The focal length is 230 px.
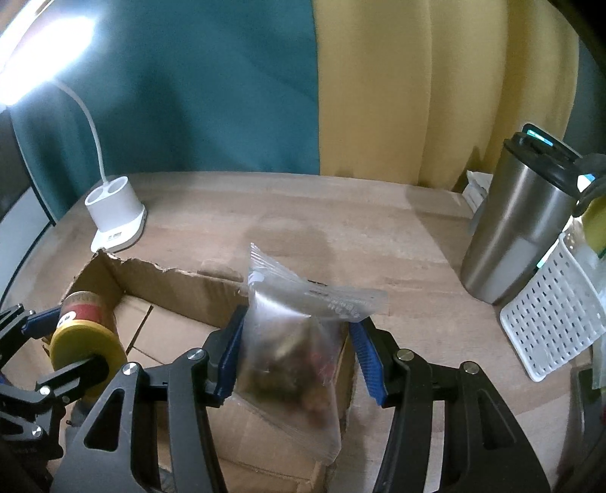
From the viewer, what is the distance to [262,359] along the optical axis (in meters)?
0.092

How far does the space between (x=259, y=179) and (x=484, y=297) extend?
1.214 ft

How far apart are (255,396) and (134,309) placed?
197mm

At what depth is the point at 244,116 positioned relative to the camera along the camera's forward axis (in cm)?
29.1

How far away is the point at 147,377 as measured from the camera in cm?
6.3

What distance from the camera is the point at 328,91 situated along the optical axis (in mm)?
248

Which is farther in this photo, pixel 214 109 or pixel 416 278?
pixel 214 109

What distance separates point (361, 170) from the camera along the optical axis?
0.339 m

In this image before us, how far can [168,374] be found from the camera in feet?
0.199

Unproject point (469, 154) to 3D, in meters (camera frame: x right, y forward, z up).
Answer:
(0.286, 0.294, 0.161)

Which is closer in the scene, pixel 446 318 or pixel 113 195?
pixel 446 318

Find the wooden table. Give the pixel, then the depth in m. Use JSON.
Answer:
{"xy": [303, 212], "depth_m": 0.310}

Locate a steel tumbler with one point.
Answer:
(518, 228)

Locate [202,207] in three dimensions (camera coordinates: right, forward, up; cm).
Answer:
(-15.0, 33.7, 6.5)

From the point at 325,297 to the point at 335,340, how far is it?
0.021 metres

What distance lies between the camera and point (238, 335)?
0.093m

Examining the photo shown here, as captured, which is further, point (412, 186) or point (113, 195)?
point (412, 186)

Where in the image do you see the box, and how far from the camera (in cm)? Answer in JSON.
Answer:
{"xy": [171, 280], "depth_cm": 17.0}

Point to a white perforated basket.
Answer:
(548,314)

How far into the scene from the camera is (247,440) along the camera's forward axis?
0.416ft

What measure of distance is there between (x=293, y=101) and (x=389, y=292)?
0.862 feet
